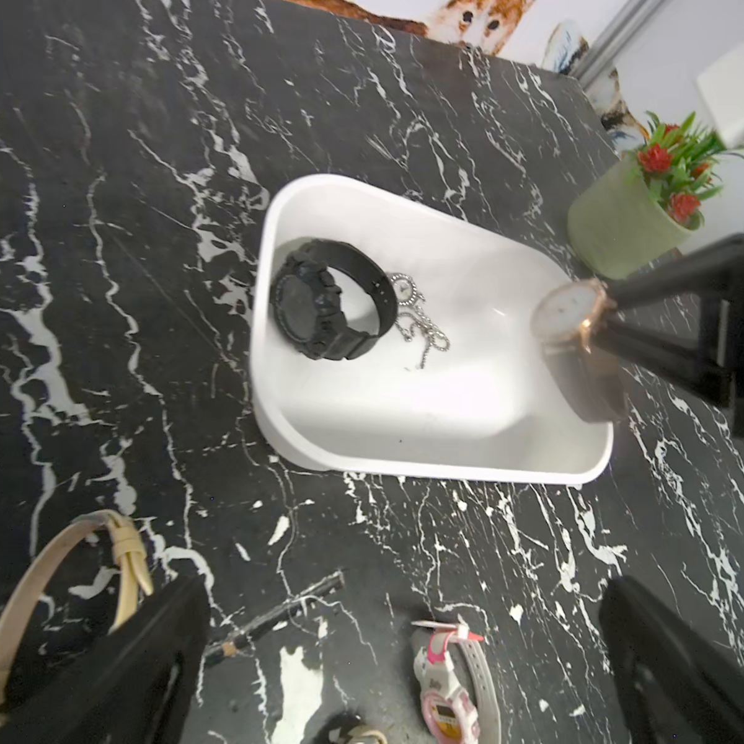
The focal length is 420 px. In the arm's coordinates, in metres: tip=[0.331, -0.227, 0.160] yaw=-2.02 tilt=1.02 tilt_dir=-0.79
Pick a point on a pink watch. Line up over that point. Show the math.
Pink watch: pixel (445, 682)
Going straight down, the gripper lands at: (270, 591)
Gap right in the picture: about 0.089 m
Gap up in the picture: about -0.040 m
Picture right, in the arm's axes = (cos(yaw), sin(yaw)) = (cos(-2.02), sin(-2.02)) = (-0.434, -0.901)
Picture up, in the arm's axes = (-sin(yaw), cos(yaw)) = (0.901, -0.434)
Move = gap right * picture right + gap up * picture up = 0.089 * (-0.434, -0.901) + (-0.040) * (0.901, -0.434) = (-0.075, -0.063) m
New position = tip + move = (0.331, -0.227) + (-0.075, -0.063) = (0.256, -0.290) m
Length of the move = sqrt((-0.075)^2 + (-0.063)^2) = 0.098 m
Already lined up (within 0.02 m)? 0.098 >= 0.02, so no
